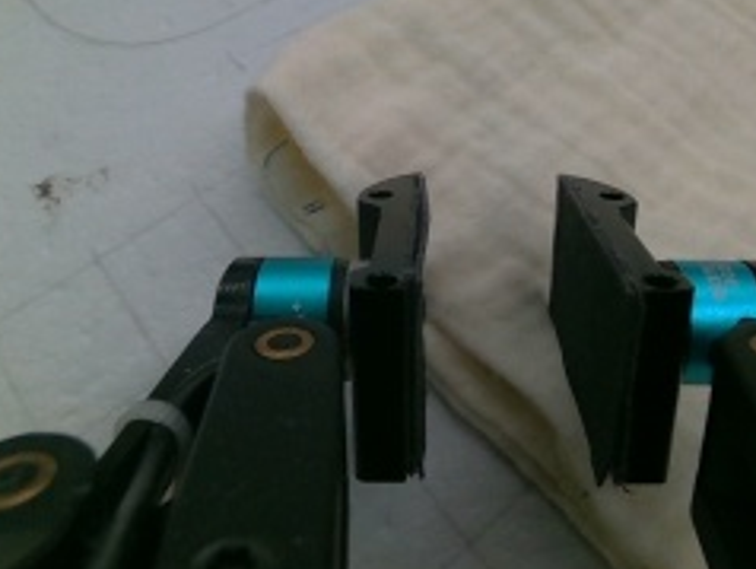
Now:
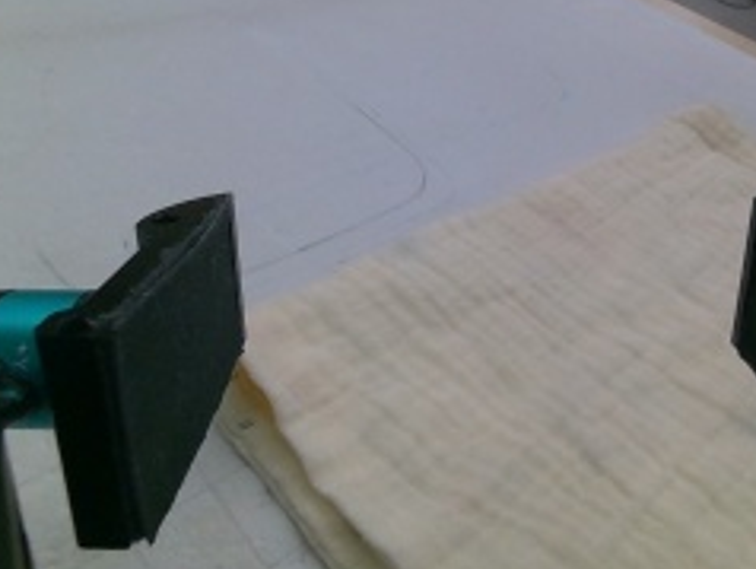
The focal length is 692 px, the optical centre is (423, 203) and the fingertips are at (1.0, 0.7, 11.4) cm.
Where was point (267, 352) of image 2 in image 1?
[329, 109]
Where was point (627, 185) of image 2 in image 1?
out of view
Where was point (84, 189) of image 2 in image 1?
out of view
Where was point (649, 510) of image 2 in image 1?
out of view
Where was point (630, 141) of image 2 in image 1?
out of view
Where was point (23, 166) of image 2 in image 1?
out of view
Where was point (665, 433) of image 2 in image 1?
out of view
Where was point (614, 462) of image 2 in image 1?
out of view
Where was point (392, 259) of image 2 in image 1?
out of view
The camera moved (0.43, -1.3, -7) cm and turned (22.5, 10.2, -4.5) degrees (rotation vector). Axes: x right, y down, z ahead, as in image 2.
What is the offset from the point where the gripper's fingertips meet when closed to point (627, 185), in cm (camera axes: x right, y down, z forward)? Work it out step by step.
Same point in image 1: out of view, so can't triangulate
Estimated depth: about 31.3 cm
Right of the camera = (x - centre x) * depth / focal length = (627 - 423) * 31.3 / 692 = 9.2 cm
Down from the camera = (y - centre y) * depth / focal length = (185 - 203) * 31.3 / 692 = -0.8 cm
From the fingertips = (right, down, depth) - fingertips = (9.2, -0.8, 31.3) - (1.0, 0.7, 11.4) = (8.2, -1.5, 19.9) cm
Is that point where the fingertips would close? no
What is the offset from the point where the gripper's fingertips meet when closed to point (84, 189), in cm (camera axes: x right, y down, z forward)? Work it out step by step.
Same point in image 1: out of view, so can't triangulate
Estimated depth: about 23.2 cm
Right of the camera = (x - centre x) * depth / focal length = (84 - 423) * 23.2 / 692 = -11.4 cm
Down from the camera = (y - centre y) * depth / focal length = (189 - 203) * 23.2 / 692 = -0.5 cm
From the fingertips = (right, down, depth) - fingertips = (-11.4, -0.5, 23.2) - (1.0, 0.7, 11.4) = (-12.4, -1.2, 11.8) cm
Is that point where the fingertips would close? no
